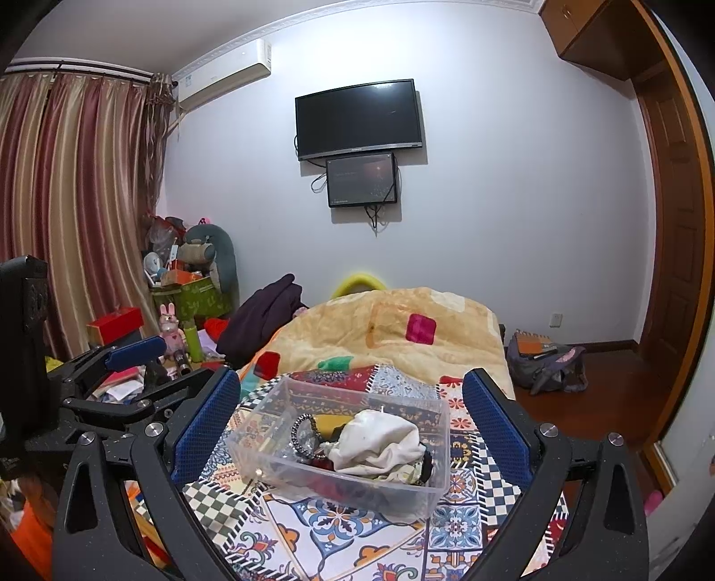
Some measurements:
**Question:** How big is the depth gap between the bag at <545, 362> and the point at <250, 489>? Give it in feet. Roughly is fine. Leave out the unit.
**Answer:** 3

